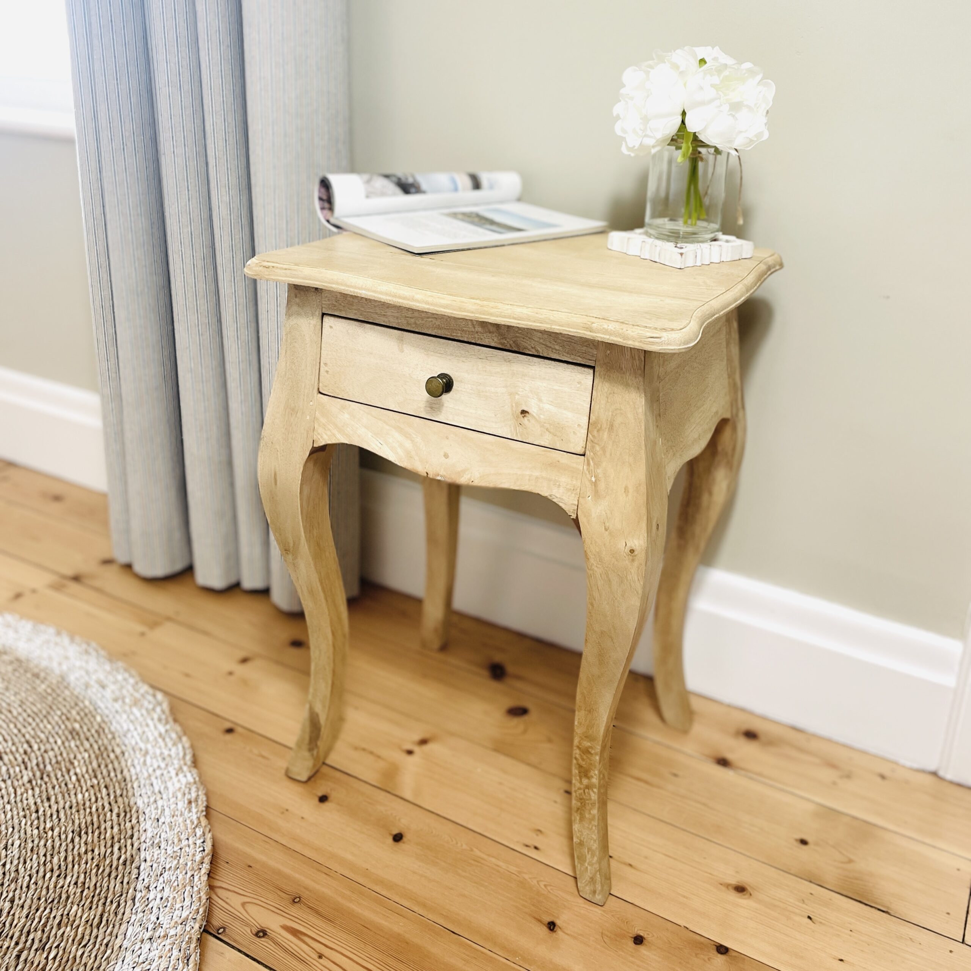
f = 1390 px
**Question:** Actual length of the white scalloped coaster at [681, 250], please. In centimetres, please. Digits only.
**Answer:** 12.4

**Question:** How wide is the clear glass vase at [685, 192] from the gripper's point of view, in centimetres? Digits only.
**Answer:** 6.7

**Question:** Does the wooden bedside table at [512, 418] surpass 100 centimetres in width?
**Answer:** No.

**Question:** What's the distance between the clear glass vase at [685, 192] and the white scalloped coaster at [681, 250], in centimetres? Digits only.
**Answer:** 6.7

